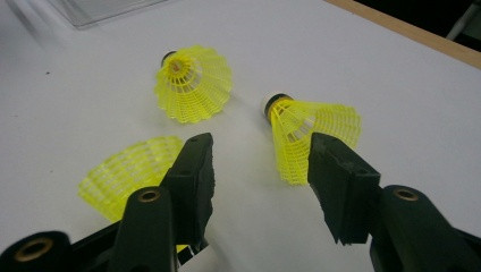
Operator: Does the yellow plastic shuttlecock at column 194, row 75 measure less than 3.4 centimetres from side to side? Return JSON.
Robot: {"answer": false}
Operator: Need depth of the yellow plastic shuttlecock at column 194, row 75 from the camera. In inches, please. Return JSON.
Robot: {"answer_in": 9.0}
